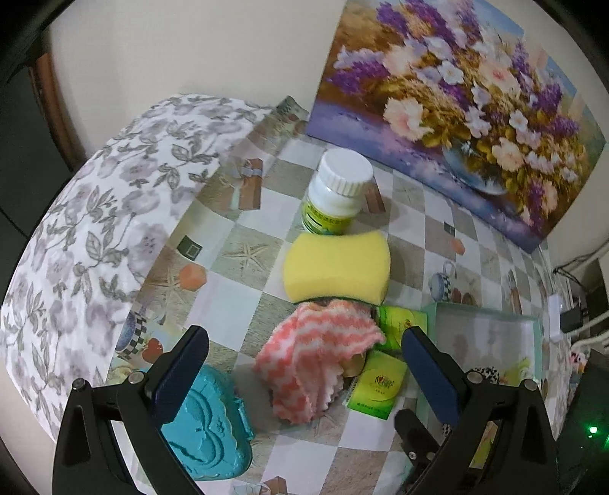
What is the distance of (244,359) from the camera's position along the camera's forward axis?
205 millimetres

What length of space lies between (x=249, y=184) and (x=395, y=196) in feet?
0.726

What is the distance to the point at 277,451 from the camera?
168 millimetres

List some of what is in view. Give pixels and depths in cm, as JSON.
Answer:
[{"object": "pink-and-white striped cloth", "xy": [316, 343], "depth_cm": 16.1}, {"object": "white-capped bottle", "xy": [337, 190], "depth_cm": 20.1}, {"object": "table", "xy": [244, 244], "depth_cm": 25.7}, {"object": "teal embossed box", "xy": [208, 423], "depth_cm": 10.5}]

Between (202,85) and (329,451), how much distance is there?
2.273 feet

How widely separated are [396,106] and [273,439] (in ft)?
1.521

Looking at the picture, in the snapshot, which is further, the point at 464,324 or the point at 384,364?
the point at 464,324

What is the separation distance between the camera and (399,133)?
32.0 cm

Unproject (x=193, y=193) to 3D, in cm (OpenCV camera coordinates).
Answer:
(-14.7, -9.1, 27.9)

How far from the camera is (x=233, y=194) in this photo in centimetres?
27.9

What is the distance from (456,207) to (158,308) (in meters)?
0.486

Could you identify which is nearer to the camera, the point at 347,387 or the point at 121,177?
the point at 347,387

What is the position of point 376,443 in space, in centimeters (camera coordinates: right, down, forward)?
(7.7, 19.1, 18.2)

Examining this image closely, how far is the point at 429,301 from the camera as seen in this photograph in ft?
0.876

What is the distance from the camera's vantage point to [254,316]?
0.226 metres

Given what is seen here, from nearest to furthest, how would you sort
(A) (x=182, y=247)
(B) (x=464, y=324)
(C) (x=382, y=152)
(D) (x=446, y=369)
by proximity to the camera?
(D) (x=446, y=369) < (A) (x=182, y=247) < (B) (x=464, y=324) < (C) (x=382, y=152)

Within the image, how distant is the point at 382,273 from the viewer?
0.192 meters

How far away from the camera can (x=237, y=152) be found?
11.64 inches
